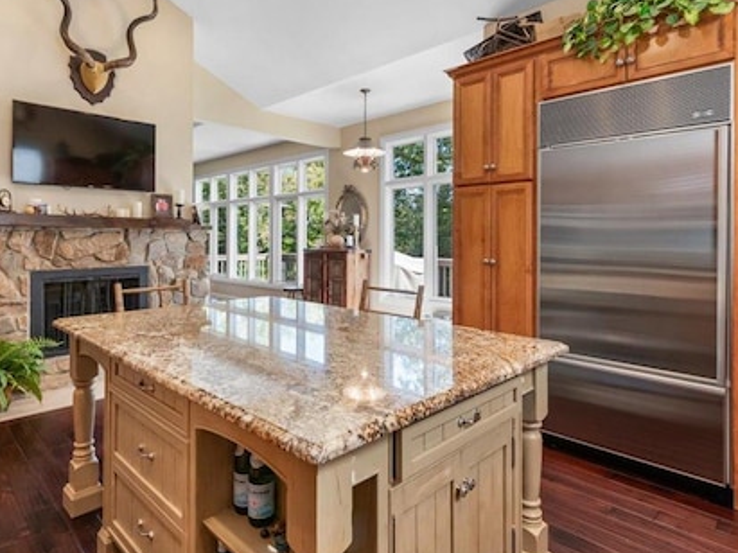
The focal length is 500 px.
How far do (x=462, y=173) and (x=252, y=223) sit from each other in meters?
6.12

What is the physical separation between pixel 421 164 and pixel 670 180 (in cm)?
397

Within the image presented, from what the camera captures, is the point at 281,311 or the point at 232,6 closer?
the point at 281,311

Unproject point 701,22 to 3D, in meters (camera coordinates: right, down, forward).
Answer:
(1.55, -1.21, 2.40)

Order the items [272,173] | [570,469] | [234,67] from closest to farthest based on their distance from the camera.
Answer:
[570,469] → [234,67] → [272,173]

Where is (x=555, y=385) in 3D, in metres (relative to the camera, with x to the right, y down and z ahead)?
(1.06, 0.61, 3.01)

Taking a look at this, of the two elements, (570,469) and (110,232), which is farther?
(110,232)

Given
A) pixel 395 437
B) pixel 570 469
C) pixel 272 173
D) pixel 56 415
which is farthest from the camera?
pixel 272 173

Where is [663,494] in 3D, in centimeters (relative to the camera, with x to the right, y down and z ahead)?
(140, 104, 261)

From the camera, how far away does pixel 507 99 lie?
122 inches

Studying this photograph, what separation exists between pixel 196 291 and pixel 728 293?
13.3 ft

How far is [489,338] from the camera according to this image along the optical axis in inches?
73.5

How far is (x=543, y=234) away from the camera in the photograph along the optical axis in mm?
2993

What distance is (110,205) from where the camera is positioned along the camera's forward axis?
4136 mm

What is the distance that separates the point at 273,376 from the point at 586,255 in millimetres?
2100

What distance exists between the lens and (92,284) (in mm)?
4057

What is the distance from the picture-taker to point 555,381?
300cm

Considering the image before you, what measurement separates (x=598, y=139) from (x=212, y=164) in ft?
26.4

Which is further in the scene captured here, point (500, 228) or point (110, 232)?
point (110, 232)

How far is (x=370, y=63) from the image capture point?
4.49 metres

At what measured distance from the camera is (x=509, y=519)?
170 cm

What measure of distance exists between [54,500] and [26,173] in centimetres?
252

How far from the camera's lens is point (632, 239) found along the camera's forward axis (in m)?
2.67
